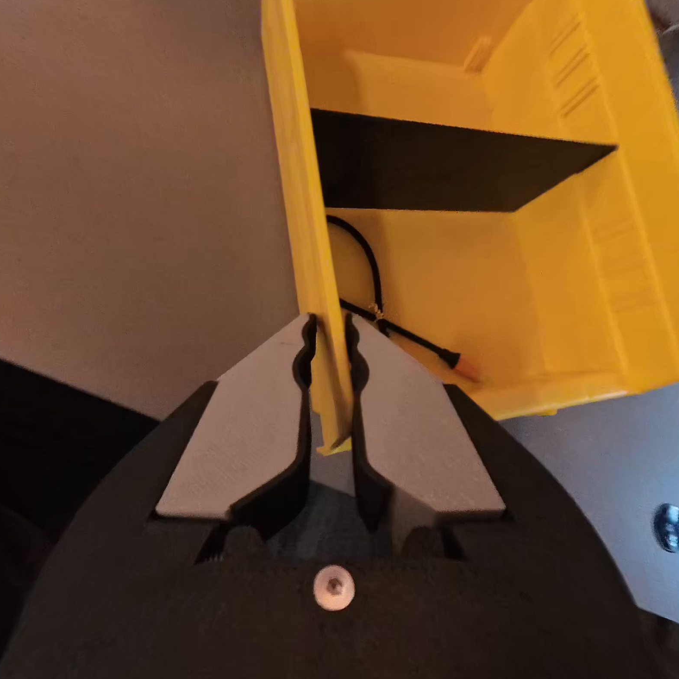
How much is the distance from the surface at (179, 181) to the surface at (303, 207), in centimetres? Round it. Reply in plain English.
The estimated distance from the surface at (303, 207) to the surface at (179, 181) is 11 cm.

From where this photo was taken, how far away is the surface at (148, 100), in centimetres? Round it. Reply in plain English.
Measured from the camera, the surface at (148, 100) is 22 cm away.

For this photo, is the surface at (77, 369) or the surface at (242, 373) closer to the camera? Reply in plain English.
The surface at (77, 369) and the surface at (242, 373) differ in depth, and the closer of them is the surface at (242, 373).

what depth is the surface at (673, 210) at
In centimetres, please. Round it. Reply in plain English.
The surface at (673, 210) has a depth from the camera of 19 cm.

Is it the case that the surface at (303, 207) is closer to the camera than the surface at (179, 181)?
yes

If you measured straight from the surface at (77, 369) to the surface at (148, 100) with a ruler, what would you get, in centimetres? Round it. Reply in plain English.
The distance from the surface at (77, 369) to the surface at (148, 100) is 17 cm.

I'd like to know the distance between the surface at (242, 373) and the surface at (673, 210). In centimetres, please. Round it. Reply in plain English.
The surface at (242, 373) and the surface at (673, 210) are 24 cm apart.

